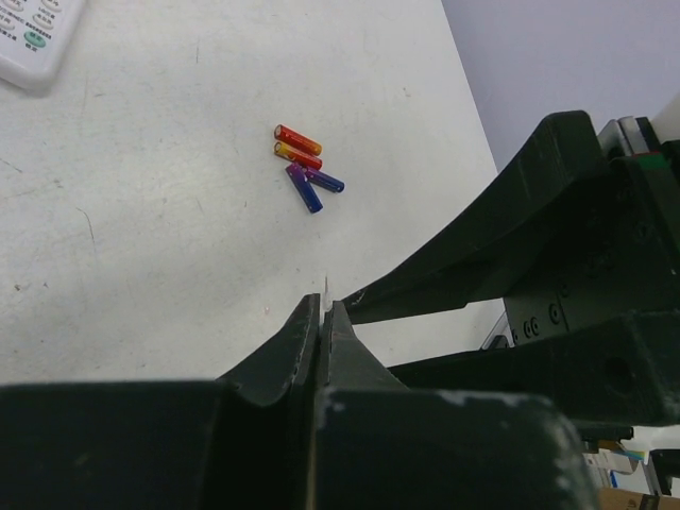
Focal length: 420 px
Pixel x=588, y=233 and pixel x=249, y=234: distance? [millimetres] Just the number. -> 225
Pixel x=140, y=47 vs pixel x=588, y=233: is the first one farther from the camera? -> yes
Along the viewing direction, how far away is pixel x=549, y=361? [millimetres] Just the number. -> 107
depth from camera for pixel x=322, y=99
[millimetres] Just the number. -> 375
Relative to the camera, is pixel x=629, y=121 nearer than pixel x=249, y=234? -> yes
What's the distance between pixel x=549, y=361 and pixel x=629, y=121? [millimetres] Just the number. -> 68
Pixel x=418, y=131 to pixel x=140, y=47, how far? [millimetres] Just the number. -> 315
Depth to pixel x=418, y=131, please. [millimetres] Just the number. -> 487
